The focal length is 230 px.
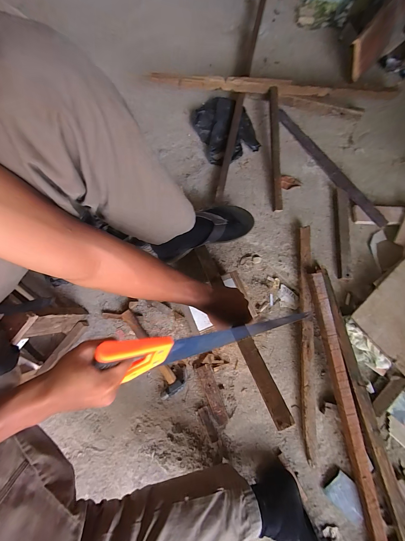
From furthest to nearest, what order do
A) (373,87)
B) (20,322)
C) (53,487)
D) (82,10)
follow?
(82,10) → (373,87) → (20,322) → (53,487)

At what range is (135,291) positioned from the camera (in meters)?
0.33

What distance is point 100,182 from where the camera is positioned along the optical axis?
0.824 ft

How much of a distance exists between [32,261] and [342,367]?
650 mm

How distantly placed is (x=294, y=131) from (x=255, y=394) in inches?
30.50

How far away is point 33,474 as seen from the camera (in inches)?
13.36

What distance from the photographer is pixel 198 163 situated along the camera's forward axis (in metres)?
0.71

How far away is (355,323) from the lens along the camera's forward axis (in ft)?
1.91

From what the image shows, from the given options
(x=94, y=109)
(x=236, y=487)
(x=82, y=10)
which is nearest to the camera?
(x=94, y=109)

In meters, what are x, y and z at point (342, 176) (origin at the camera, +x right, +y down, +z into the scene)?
(0.402, -0.271, 0.676)

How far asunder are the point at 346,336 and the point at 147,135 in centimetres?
81.1

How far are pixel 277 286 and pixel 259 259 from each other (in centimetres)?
9.0

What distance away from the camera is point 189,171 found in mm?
711

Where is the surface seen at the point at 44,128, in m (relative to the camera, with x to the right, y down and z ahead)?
(-0.116, -0.104, 0.173)

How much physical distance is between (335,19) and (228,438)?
1370 mm

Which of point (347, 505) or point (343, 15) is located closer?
point (347, 505)

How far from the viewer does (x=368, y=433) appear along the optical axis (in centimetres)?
56.0

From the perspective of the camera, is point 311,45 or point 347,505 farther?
point 311,45

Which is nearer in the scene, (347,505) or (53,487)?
(53,487)

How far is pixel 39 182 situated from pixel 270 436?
2.304 ft

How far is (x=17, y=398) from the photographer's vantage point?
27.7 centimetres

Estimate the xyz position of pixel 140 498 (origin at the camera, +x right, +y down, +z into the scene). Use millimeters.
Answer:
(-109, 400, 412)

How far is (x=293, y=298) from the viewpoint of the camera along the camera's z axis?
65.3 centimetres
